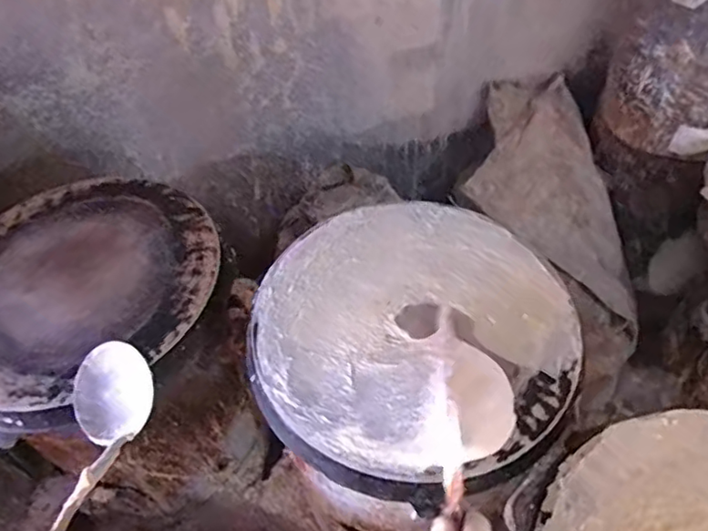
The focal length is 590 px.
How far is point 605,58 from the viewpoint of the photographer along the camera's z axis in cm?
160.4

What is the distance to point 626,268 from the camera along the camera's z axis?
1.605 meters

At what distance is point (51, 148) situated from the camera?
135.8 centimetres

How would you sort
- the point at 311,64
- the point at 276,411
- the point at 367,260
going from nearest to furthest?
the point at 276,411 → the point at 367,260 → the point at 311,64

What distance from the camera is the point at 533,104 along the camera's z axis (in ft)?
5.025

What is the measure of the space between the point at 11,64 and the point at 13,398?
82.6 cm

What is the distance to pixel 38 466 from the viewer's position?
3.286 feet

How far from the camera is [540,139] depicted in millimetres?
1513

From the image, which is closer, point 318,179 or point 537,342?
point 537,342

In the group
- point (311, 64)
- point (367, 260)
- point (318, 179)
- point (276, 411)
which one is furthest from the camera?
point (318, 179)

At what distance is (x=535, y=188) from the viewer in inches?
59.74

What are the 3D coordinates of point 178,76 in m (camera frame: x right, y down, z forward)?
(-0.406, -0.434, 1.359)

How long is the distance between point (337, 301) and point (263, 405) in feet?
0.522

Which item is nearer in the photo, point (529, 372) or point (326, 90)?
point (529, 372)

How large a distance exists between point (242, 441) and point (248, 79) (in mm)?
826

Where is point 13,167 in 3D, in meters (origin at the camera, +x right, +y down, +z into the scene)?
(-0.779, -0.225, 1.339)

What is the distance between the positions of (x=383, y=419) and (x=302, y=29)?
1005 millimetres

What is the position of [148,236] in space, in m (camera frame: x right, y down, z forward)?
(-0.294, -0.042, 0.843)

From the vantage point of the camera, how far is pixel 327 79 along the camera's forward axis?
4.870ft

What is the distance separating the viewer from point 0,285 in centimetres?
79.7

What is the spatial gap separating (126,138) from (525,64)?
3.418ft

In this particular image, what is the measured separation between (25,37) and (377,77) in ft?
2.620

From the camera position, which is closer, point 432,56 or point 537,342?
point 537,342
